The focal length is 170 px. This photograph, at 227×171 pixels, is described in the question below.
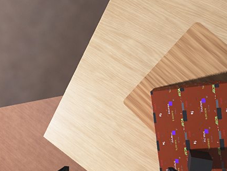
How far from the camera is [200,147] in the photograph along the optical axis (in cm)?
30.8

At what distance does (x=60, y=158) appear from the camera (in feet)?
5.24

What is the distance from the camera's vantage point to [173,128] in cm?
32.0

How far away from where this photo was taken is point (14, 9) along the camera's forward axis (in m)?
0.45

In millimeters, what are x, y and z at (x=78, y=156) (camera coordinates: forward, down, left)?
(500, 210, 103)

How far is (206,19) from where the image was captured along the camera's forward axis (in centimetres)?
38.4

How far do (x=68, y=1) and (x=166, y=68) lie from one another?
40.7 cm

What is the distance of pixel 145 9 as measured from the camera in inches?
16.62

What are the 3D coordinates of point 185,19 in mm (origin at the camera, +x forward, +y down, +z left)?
(397, -147, -161)

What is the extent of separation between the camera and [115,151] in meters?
0.46

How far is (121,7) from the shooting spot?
1.440ft

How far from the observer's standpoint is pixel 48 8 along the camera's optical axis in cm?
53.8

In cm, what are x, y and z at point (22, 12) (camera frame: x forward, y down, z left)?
(46.9, -18.9, 24.0)
